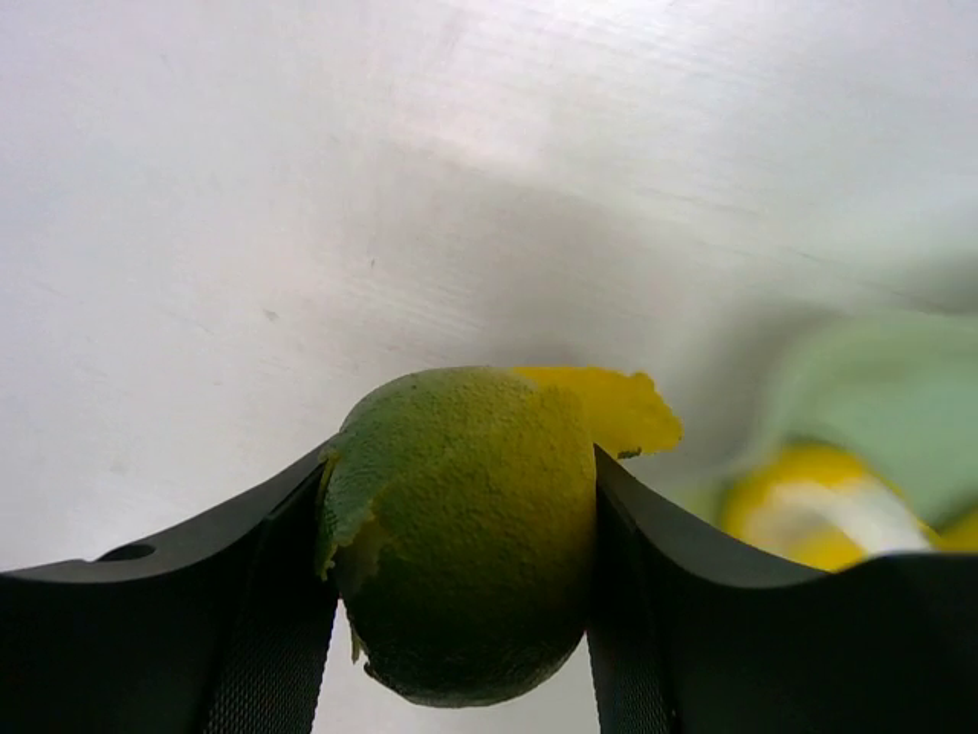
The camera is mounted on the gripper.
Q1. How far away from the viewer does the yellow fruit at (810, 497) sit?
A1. 21.5 cm.

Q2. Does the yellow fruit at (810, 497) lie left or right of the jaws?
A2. Right.

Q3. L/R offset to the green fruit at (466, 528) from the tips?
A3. Right by 0.3 cm.

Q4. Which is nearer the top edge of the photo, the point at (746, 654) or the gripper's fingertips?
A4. The gripper's fingertips.

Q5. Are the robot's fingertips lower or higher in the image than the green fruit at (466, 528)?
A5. Higher.

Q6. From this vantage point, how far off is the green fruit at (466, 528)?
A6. 9.3 cm.

